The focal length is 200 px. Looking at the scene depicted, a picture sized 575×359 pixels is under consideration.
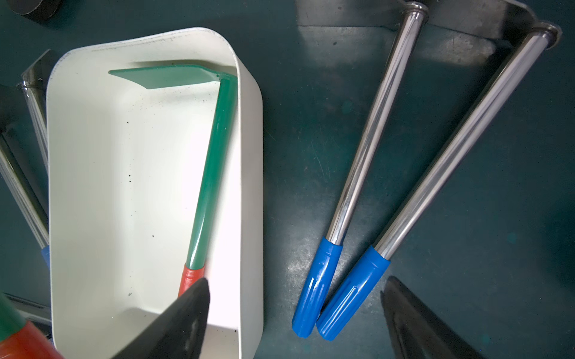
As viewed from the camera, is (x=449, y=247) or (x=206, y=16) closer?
(x=449, y=247)

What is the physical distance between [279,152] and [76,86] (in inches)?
10.11

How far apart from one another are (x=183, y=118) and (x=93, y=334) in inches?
11.68

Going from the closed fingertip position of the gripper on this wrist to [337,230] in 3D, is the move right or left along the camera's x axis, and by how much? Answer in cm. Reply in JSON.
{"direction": "right", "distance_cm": 5.2}

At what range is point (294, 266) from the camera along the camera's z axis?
25.9 centimetres

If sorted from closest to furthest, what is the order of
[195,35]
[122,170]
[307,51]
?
1. [195,35]
2. [307,51]
3. [122,170]

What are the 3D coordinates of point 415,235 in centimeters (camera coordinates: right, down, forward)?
(14.0, 6.1, 22.6)

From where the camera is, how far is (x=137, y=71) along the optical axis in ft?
0.822

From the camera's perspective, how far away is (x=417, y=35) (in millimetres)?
203

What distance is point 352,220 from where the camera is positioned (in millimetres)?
243

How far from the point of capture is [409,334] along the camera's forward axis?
0.254 feet

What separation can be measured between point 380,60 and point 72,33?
49.6 centimetres

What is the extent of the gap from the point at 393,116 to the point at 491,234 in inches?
6.04

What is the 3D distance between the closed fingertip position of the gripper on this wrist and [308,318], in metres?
0.178

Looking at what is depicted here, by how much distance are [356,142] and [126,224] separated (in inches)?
13.88

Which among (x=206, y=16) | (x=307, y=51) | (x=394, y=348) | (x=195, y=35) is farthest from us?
(x=206, y=16)

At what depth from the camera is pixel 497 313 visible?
0.685 ft

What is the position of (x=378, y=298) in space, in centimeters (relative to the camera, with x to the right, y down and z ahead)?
(10.4, 13.3, 23.6)

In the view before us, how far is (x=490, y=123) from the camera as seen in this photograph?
0.208 metres

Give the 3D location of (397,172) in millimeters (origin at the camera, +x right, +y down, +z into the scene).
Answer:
(121, -5, 230)

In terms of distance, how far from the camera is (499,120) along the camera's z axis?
0.206 metres

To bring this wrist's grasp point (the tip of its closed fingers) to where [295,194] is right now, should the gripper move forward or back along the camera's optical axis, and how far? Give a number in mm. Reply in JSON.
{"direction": "forward", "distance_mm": 161}

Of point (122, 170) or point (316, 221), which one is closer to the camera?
point (316, 221)

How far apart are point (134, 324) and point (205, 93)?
0.327 metres

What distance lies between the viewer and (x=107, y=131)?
0.288m

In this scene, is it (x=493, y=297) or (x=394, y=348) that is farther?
(x=493, y=297)

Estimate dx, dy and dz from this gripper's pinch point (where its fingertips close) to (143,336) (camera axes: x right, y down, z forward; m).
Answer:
(-0.046, -0.005, -0.033)
